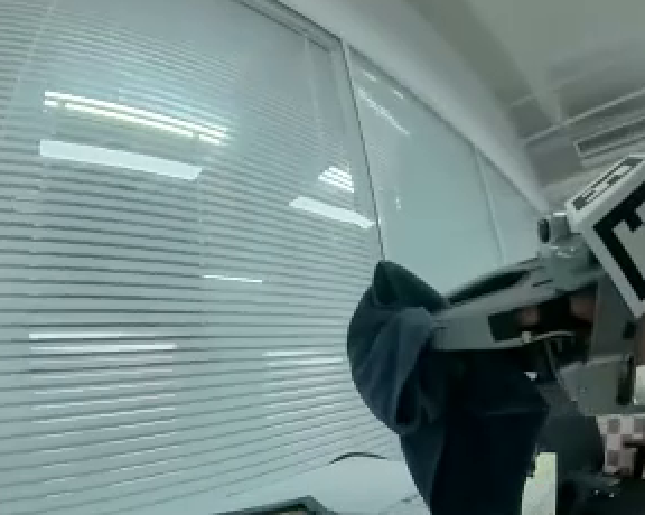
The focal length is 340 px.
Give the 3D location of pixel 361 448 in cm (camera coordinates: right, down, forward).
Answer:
(10.2, 46.0, 72.9)

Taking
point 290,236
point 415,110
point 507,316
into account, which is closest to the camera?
point 507,316

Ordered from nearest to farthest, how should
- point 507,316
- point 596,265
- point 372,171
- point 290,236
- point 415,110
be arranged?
point 596,265 < point 507,316 < point 290,236 < point 372,171 < point 415,110

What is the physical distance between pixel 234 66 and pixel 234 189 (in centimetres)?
40.2

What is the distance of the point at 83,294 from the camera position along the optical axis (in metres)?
0.473

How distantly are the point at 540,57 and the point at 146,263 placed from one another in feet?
10.596

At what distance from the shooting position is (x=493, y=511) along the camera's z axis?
0.185 meters

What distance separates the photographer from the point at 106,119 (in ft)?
1.963

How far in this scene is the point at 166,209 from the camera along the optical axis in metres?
0.624

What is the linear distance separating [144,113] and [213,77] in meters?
0.244

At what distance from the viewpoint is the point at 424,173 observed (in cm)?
138.5

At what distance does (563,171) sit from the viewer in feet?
9.695

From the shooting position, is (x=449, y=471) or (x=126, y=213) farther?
(x=126, y=213)

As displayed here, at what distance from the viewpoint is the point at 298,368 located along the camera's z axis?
0.696 metres

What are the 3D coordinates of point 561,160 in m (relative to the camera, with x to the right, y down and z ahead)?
(2.269, -1.023, 2.968)

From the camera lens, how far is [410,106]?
1.525 metres

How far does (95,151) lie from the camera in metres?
0.564

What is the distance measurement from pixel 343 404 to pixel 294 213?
0.478 metres

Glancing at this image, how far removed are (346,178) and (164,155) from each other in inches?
21.07

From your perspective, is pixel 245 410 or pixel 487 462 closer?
pixel 487 462

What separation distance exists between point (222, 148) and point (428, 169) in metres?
0.949

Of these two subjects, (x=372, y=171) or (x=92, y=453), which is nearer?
(x=92, y=453)

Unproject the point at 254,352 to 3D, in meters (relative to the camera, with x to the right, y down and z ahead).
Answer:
(-0.136, 0.187, 0.641)
